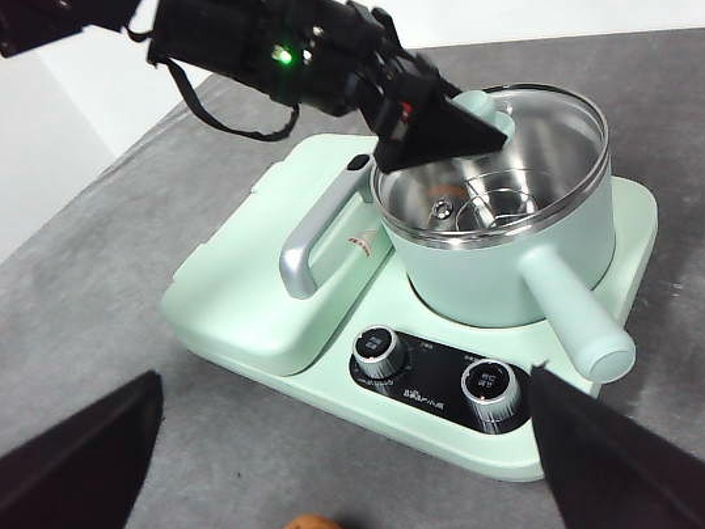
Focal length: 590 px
Q: If the curved chrome handle at (295, 269) and the stubby rounded side handle at (600, 350) were towed in a line straight toward the camera, would the curved chrome handle at (295, 269) be in front?
A: No
Q: With a horizontal ruler's zero at the left edge of the photo, which has the smaller reading, the lid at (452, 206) or the stubby rounded side handle at (600, 350)?
A: The lid
Q: Would pushing the curved chrome handle at (295, 269) away from the lid send it rightward in this image?
A: No
Q: In an unaltered print of this photo, which half, left or right, should you tell a friend to check for the stubby rounded side handle at (600, 350)?
A: Right
